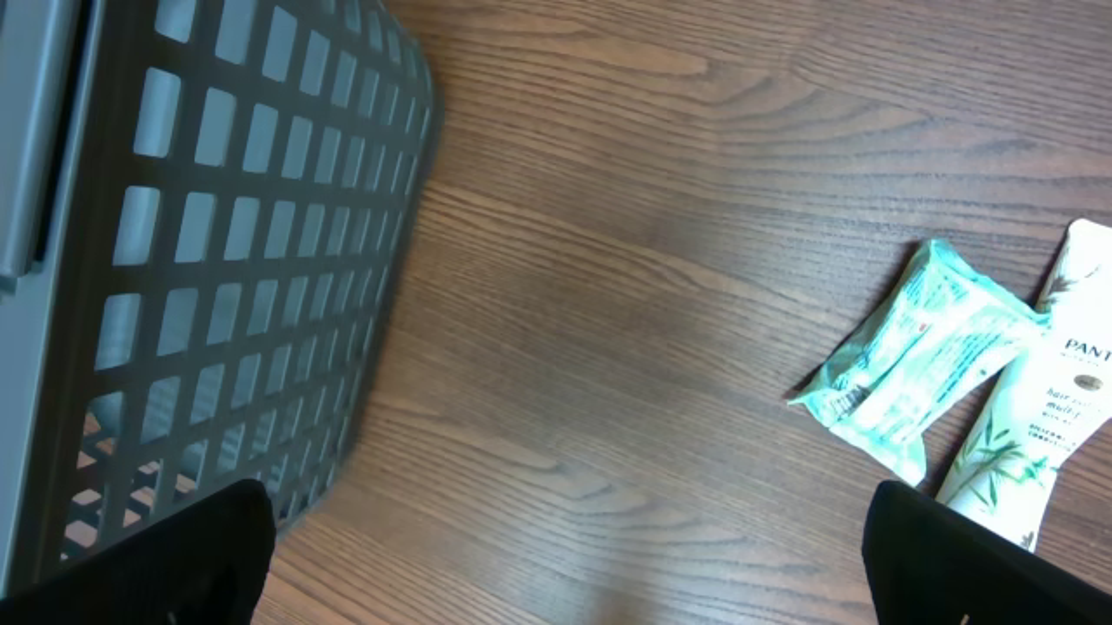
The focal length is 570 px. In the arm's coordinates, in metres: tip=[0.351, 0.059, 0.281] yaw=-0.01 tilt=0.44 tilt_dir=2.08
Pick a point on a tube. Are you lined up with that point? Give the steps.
Tube: at (1048, 408)
Going straight down, the gripper lands at: (654, 331)
Error right in the picture ≈ 0.220 m
Error up in the picture ≈ -0.035 m
Picture right, in the arm's axes = (cos(yaw), sin(yaw)) = (cos(-0.01), sin(-0.01)) = (1.000, -0.010)
Picture up, in the arm's axes = (-sin(yaw), cos(yaw)) = (0.010, 1.000)
Move = error right × picture right + error up × picture up = 0.220 × (1.000, -0.010) + (-0.035) × (0.010, 1.000) = (0.220, -0.037) m
Target = tip + move = (0.351, 0.059) + (0.220, -0.037) = (0.571, 0.022) m
Distance to move = √(0.220² + (-0.037)²) = 0.223 m
Lined up (within 0.02 m)? 0.223 ≥ 0.02, so no
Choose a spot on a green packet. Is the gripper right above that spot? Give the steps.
Green packet: at (951, 327)
Going straight down, the gripper lands at: (654, 331)
Error right in the picture ≈ 0.164 m
Error up in the picture ≈ 0.011 m
Picture right, in the arm's axes = (cos(yaw), sin(yaw)) = (cos(-0.01), sin(-0.01)) = (1.000, -0.010)
Picture up, in the arm's axes = (-sin(yaw), cos(yaw)) = (0.010, 1.000)
Move = error right × picture right + error up × picture up = 0.164 × (1.000, -0.010) + 0.011 × (0.010, 1.000) = (0.164, 0.009) m
Target = tip + move = (0.351, 0.059) + (0.164, 0.009) = (0.515, 0.068) m
Distance to move = √(0.164² + 0.009²) = 0.164 m
Lined up (within 0.02 m)? 0.164 ≥ 0.02, so no
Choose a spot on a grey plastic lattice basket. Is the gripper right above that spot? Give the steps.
Grey plastic lattice basket: at (230, 138)
Going straight down, the gripper lands at: (654, 331)
Error right in the picture ≈ -0.140 m
Error up in the picture ≈ 0.088 m
Picture right, in the arm's axes = (cos(yaw), sin(yaw)) = (cos(-0.01), sin(-0.01)) = (1.000, -0.010)
Picture up, in the arm's axes = (-sin(yaw), cos(yaw)) = (0.010, 1.000)
Move = error right × picture right + error up × picture up = -0.140 × (1.000, -0.010) + 0.088 × (0.010, 1.000) = (-0.139, 0.089) m
Target = tip + move = (0.351, 0.059) + (-0.139, 0.089) = (0.212, 0.148) m
Distance to move = √((-0.139)² + 0.089²) = 0.165 m
Lined up (within 0.02 m)? 0.165 ≥ 0.02, so no
